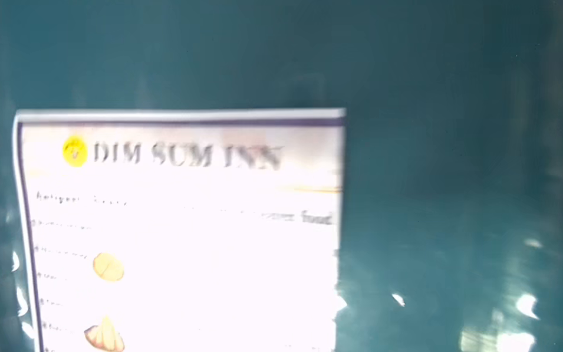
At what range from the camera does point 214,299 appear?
0.156m

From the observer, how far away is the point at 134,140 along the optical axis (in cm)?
14.3

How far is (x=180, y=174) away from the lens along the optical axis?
5.74 inches

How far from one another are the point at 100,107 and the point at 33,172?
43 millimetres

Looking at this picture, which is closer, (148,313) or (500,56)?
(500,56)

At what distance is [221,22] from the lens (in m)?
0.134

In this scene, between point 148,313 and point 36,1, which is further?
point 148,313

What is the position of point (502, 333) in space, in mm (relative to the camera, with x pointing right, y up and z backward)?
(73, -51, -163)

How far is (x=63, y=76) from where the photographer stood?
13.8 cm

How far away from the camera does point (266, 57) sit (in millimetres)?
137

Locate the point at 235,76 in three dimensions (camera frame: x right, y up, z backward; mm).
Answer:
(-17, 33, -138)

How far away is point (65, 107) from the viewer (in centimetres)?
14.1

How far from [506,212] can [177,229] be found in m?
0.111

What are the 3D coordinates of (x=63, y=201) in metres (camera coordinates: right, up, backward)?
(-0.091, -0.010, -0.151)

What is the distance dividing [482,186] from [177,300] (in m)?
0.114

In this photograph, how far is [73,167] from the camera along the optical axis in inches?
5.78

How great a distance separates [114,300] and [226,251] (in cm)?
5.5

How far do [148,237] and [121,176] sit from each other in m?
0.025

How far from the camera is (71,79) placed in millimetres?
139

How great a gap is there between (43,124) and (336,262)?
12.4cm
